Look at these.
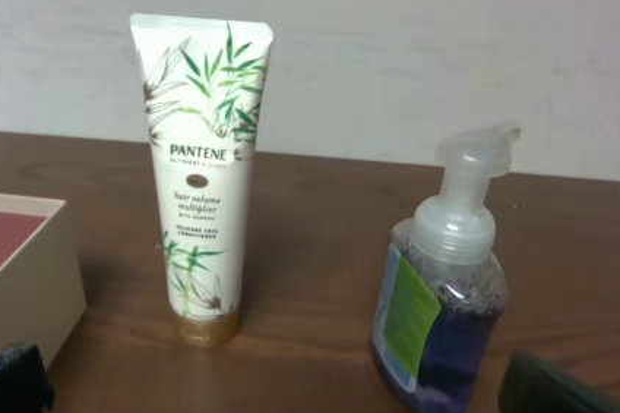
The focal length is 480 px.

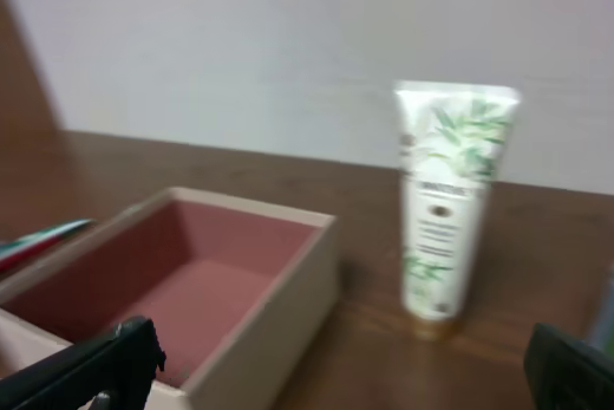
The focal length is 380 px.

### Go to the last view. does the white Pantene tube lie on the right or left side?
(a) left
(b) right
(b)

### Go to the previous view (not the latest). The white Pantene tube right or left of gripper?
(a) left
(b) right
(a)

